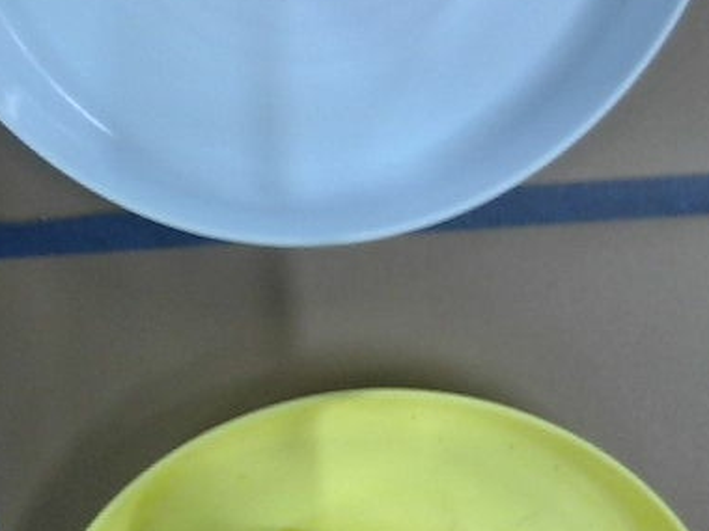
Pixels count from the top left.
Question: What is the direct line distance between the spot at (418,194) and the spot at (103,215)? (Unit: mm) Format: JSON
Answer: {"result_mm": 81}

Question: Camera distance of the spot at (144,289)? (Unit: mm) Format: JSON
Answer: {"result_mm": 224}

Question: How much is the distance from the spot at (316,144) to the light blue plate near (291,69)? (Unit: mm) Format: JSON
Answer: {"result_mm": 19}

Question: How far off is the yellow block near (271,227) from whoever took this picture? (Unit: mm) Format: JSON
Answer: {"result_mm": null}

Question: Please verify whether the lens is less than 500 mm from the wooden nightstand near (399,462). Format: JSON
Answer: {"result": null}

